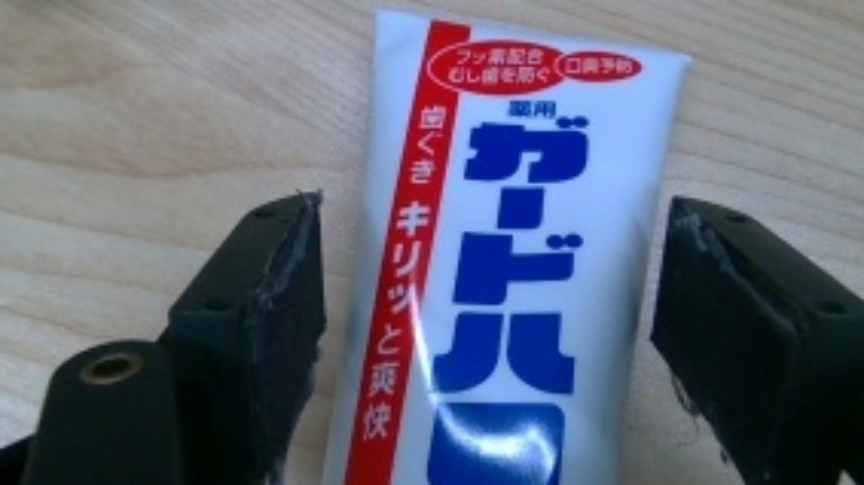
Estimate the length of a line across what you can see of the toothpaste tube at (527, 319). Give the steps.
Actual span: about 4.2 cm
Opposite edges: (358, 299), (637, 333)
Span in pixels = sqrt((637 - 358)^2 + (333 - 299)^2) = 281 px
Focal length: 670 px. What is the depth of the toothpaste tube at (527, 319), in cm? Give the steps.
Distance from the camera = focal length * actual span / span in pixels = 670 * 4.2 / 281 = 10.0 cm
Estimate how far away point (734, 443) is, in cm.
8.0
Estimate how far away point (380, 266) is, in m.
0.101
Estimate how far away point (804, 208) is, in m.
0.133
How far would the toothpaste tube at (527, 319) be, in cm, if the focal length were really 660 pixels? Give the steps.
Distance from the camera = focal length * actual span / span in pixels = 660 * 4.2 / 281 = 9.9 cm
